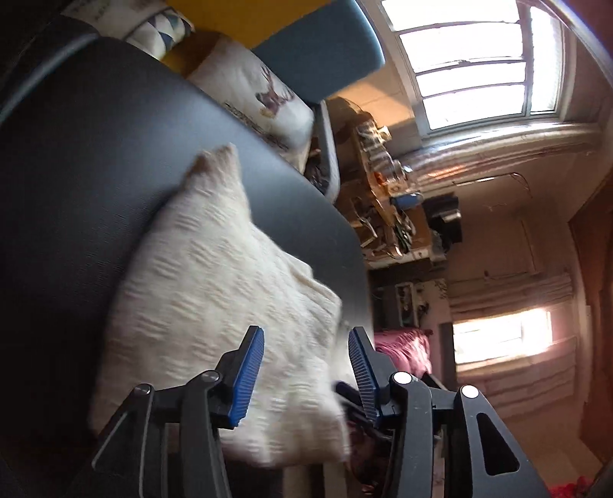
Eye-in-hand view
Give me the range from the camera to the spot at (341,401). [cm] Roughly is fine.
32 centimeters.
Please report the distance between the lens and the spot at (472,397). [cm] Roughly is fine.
Estimated at 6 centimeters.
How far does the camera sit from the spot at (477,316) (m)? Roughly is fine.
Approximately 2.22 meters.
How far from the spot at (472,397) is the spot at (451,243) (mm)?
Best guess: 2694 millimeters.
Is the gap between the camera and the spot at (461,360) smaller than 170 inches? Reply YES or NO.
YES.
